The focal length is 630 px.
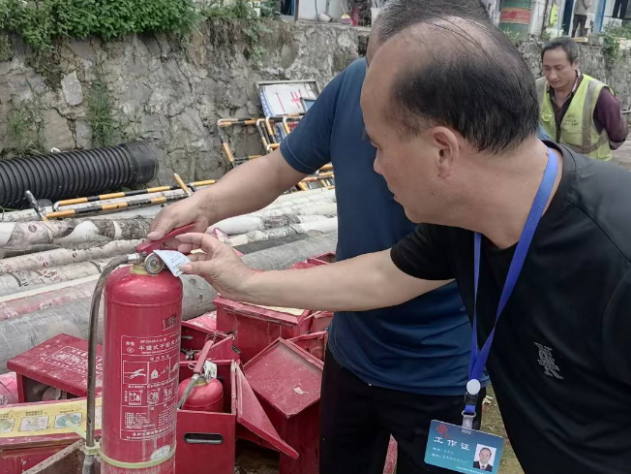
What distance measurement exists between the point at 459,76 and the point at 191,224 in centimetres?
109

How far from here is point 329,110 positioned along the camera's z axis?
7.26 feet

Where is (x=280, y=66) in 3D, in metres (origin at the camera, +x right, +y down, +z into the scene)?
(-0.53, -2.55, 9.57)

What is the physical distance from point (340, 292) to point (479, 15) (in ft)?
2.83

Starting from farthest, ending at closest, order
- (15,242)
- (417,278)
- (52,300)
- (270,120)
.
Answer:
(270,120) → (15,242) → (52,300) → (417,278)

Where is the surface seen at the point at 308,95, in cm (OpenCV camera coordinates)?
(-11, -217, 978)

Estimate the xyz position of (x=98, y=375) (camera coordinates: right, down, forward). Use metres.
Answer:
(-0.88, 0.56, 2.58)

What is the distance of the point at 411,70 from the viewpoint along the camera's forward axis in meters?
1.15

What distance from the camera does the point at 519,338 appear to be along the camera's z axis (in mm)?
1320

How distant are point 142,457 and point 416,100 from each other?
1098mm

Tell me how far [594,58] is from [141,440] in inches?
802

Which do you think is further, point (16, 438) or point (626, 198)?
point (16, 438)

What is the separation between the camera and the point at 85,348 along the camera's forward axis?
2.96 meters

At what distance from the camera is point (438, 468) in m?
2.07

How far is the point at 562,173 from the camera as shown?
47.2 inches

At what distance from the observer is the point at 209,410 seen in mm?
2626

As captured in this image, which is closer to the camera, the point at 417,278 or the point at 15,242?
the point at 417,278

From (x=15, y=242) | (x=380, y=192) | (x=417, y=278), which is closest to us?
(x=417, y=278)

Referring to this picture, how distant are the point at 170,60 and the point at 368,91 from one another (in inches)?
289

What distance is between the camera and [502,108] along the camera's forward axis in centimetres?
112

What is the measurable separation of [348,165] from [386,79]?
929 millimetres

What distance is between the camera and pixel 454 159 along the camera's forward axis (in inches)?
46.0

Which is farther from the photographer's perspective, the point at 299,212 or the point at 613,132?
the point at 299,212
